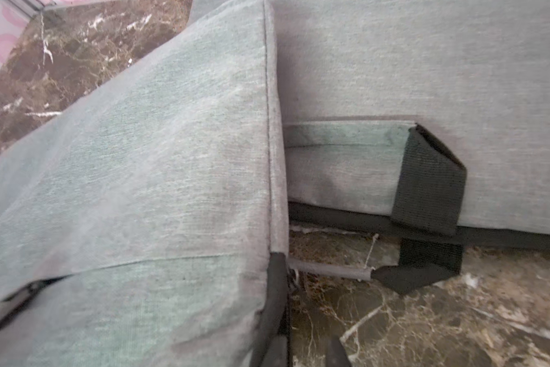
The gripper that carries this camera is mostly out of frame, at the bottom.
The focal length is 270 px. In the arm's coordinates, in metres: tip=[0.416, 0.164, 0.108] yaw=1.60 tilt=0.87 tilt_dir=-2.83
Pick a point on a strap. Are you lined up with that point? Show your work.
Strap: pixel (432, 180)
Going straight down, the gripper lands at: (304, 350)
Gap right in the picture ≈ 0.059 m
Gap up in the picture ≈ 0.081 m
Picture right, in the arm's axes = (cos(yaw), sin(yaw)) = (cos(1.60), sin(1.60)) = (-0.029, 1.000)
Picture up, in the arm's axes = (-sin(yaw), cos(yaw)) = (-1.000, -0.029)
Move = gap right · picture right + gap up · picture up = 0.059 · (-0.029, 1.000) + 0.081 · (-1.000, -0.029) = (-0.083, 0.057) m
Target = tip + move = (0.416, 0.164) + (-0.083, 0.057) = (0.333, 0.221) m
Distance to move = √((-0.083)² + 0.057²) = 0.101 m
Lined up (within 0.02 m)? 0.101 ≥ 0.02, so no
